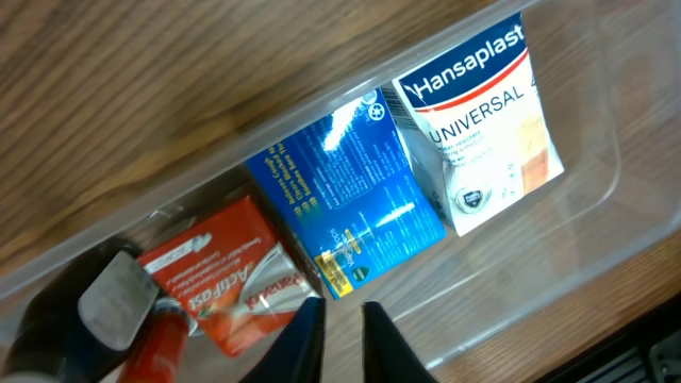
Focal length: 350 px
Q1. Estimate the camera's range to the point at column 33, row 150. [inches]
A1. 7.5

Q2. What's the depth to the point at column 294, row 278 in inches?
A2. 8.1

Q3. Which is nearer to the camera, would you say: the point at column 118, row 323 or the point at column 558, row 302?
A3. point at column 118, row 323

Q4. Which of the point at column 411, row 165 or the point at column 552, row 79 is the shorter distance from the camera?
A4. point at column 411, row 165

